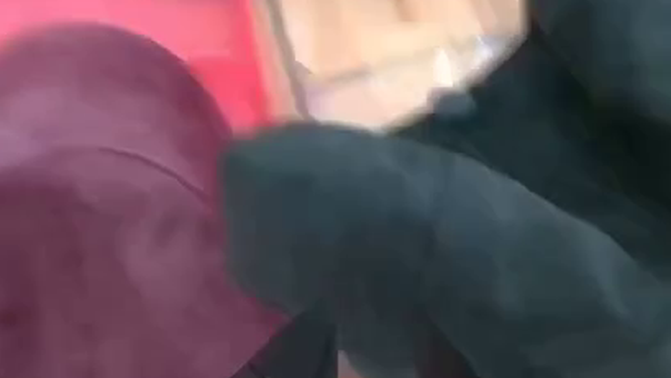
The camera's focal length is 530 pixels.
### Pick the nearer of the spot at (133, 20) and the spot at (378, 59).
the spot at (133, 20)

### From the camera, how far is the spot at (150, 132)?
21.3 cm

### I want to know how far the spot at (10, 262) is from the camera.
19.0 cm

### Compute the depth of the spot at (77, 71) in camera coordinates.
22.5 cm

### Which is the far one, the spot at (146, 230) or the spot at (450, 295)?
the spot at (146, 230)

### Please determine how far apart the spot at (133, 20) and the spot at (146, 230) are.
11.3 cm

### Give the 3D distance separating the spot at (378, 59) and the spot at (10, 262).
20.2 cm

